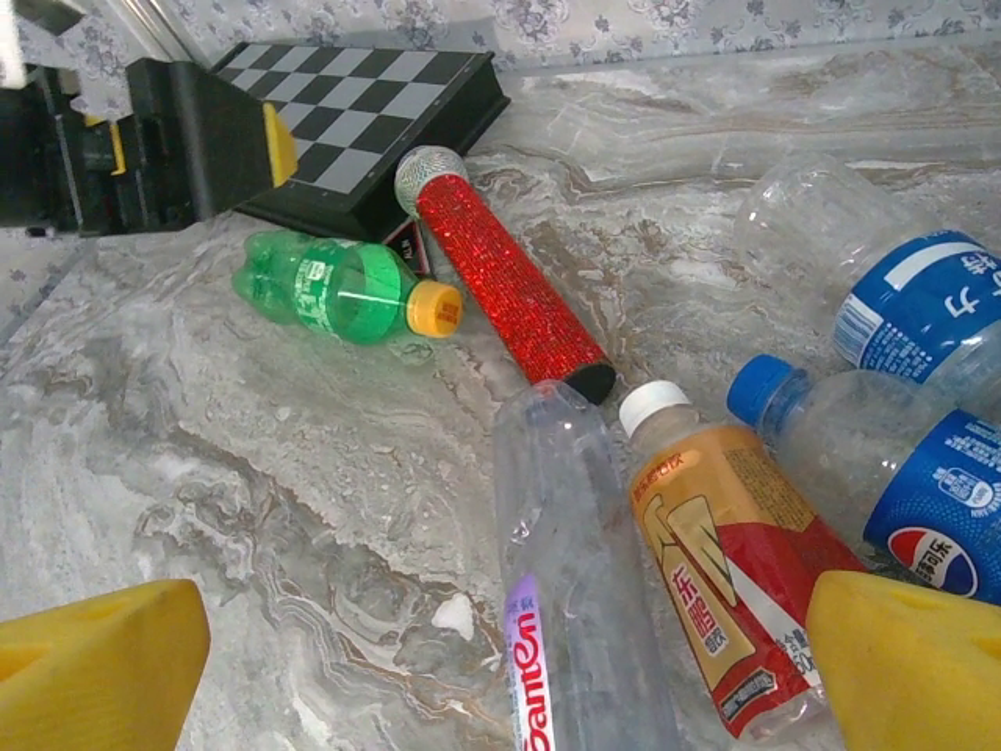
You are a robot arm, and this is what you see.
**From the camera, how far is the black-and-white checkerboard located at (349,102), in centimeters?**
around 49.4 centimeters

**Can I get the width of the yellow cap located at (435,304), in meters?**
around 0.030 meters

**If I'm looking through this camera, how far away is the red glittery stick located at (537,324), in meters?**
around 0.305 meters

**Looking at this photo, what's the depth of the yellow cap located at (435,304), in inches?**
around 13.0 inches

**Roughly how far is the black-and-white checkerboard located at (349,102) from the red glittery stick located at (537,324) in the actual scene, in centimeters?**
around 30.7 centimeters

